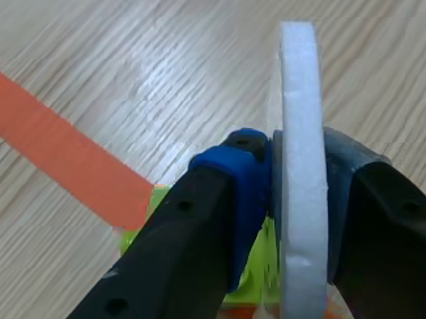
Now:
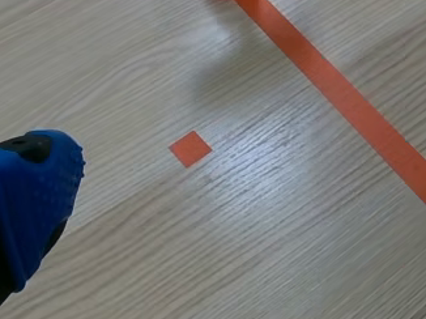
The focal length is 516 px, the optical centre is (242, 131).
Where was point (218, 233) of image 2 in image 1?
out of view
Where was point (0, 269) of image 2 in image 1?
on the gripper
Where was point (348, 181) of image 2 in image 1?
out of view
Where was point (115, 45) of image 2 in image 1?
out of view
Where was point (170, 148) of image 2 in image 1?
out of view
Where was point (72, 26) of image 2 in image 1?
out of view
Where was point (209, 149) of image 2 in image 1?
out of view
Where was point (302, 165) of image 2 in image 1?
out of view
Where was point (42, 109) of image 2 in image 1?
out of view
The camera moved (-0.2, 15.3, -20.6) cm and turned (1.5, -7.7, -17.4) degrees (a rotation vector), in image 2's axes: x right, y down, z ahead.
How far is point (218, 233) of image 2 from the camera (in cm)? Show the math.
Match in image 1: out of view, so can't triangulate
Estimated depth ≈ 30.0 cm
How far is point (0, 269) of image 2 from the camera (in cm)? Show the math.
Match in image 1: it moves with the camera, so can't triangulate
Estimated depth ≈ 8.9 cm
